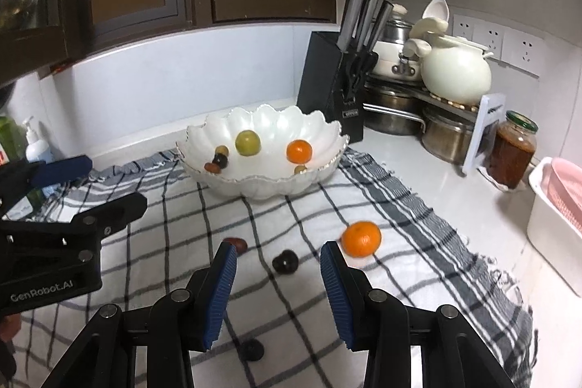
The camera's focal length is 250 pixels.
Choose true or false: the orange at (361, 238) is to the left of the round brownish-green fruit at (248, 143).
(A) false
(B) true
(A)

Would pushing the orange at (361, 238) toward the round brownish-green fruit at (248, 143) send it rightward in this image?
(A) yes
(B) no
(B)

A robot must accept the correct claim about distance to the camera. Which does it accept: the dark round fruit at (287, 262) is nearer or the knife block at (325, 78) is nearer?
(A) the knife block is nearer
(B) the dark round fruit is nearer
(B)

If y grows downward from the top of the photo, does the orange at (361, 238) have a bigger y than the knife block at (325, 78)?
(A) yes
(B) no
(A)

